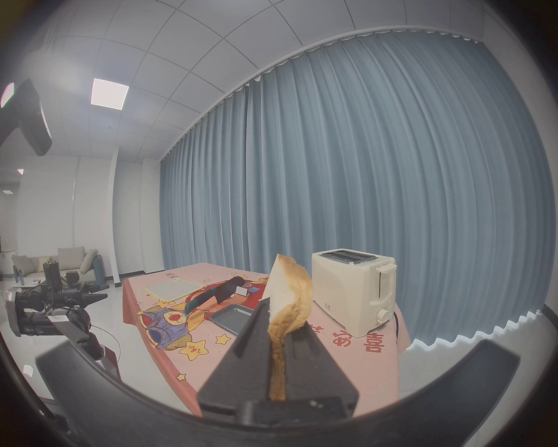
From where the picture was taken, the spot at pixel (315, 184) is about 112.5 cm away.
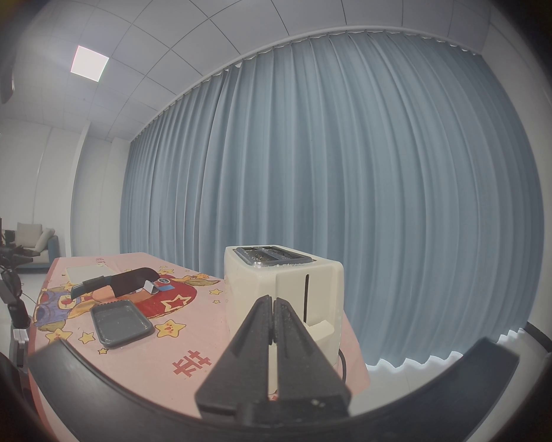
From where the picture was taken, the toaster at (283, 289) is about 13.9 cm away.
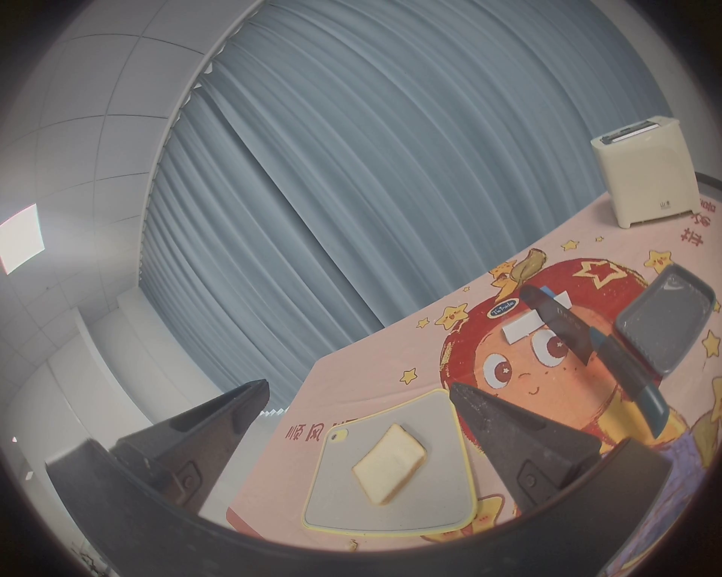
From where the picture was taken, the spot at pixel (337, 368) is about 56.3 cm away.
